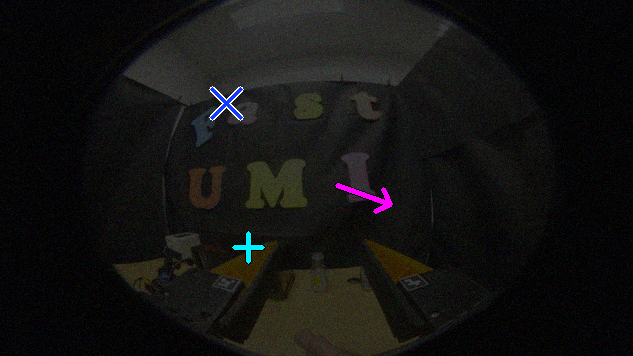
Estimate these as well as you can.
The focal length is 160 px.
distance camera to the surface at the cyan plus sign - 80 centimeters.
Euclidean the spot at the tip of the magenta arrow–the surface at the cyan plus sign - 88 centimeters.
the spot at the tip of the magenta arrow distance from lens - 86 centimeters.
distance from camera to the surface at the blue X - 99 centimeters.
